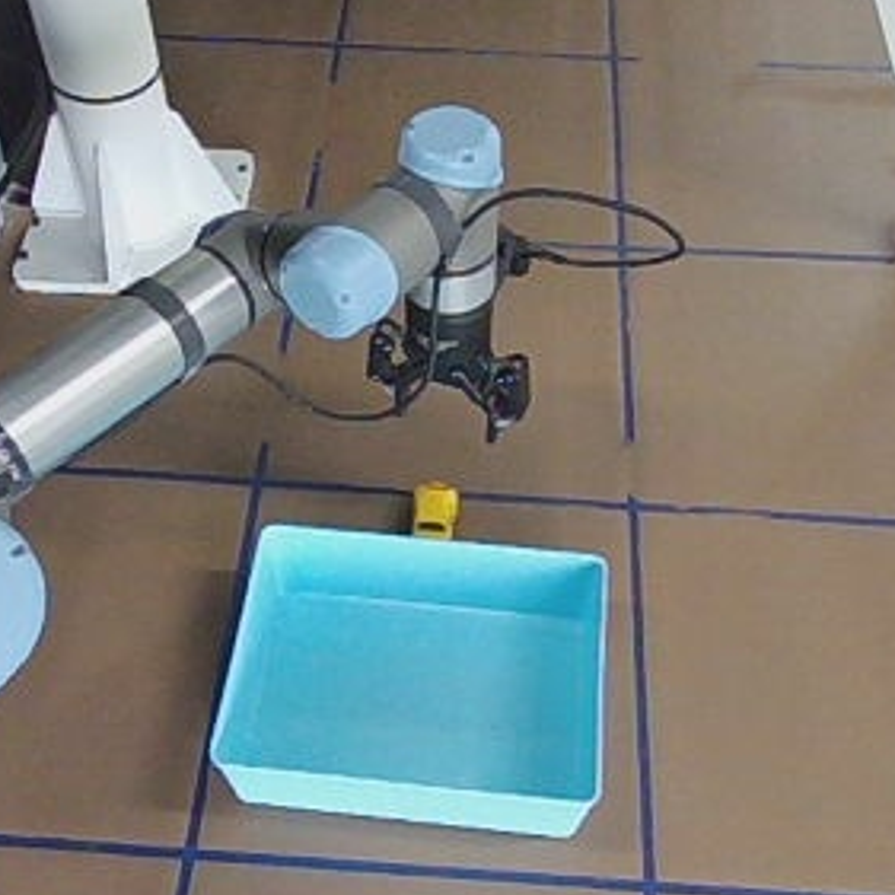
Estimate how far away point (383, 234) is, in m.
0.828
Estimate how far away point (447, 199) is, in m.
0.856
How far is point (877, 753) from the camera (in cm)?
108.1
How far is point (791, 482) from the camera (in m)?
1.258
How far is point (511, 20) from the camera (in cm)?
176.6
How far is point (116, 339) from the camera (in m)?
0.844
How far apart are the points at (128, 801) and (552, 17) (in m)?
1.321
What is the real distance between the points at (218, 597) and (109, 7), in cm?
60.9
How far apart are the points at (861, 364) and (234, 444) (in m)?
0.721
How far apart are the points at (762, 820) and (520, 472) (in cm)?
43.5
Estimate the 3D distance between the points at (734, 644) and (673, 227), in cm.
60.5
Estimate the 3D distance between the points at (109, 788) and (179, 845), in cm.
8.6
